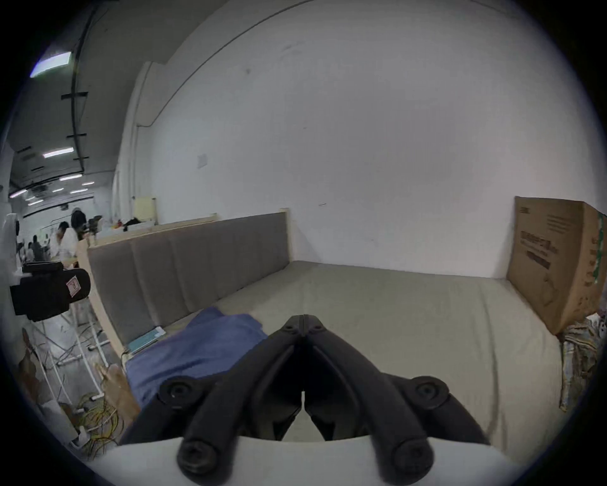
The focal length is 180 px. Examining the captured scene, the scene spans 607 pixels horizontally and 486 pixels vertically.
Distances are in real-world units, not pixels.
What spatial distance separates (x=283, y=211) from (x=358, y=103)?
87.4 cm

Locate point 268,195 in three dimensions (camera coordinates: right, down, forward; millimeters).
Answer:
(-261, -360, 1309)

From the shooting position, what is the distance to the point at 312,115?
1.005 meters

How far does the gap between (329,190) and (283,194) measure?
13.60 inches

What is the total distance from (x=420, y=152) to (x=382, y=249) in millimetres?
609

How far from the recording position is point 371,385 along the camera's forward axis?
48 millimetres

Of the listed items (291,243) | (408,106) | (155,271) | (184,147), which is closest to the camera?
(155,271)

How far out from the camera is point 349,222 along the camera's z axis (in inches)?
42.06

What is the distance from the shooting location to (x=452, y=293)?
617 mm

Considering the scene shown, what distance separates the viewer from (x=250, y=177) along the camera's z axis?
1.358 m

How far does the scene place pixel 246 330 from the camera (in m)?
0.531

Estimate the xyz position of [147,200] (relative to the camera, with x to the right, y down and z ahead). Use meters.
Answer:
(-2.915, -0.810, 2.470)

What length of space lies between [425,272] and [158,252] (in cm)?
130.2

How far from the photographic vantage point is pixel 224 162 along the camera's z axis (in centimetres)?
147.6

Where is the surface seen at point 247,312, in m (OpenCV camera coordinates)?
(-0.219, 0.272, 0.650)

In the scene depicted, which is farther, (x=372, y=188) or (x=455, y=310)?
(x=372, y=188)

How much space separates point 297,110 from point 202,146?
1215 mm

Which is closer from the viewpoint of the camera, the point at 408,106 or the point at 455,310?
the point at 455,310

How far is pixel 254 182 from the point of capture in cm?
135.1

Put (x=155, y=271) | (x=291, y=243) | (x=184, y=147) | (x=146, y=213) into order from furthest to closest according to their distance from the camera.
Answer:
1. (x=146, y=213)
2. (x=184, y=147)
3. (x=291, y=243)
4. (x=155, y=271)

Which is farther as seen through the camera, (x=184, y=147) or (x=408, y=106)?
(x=184, y=147)

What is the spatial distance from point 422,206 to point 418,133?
42.0 cm

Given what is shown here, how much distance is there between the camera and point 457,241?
764mm
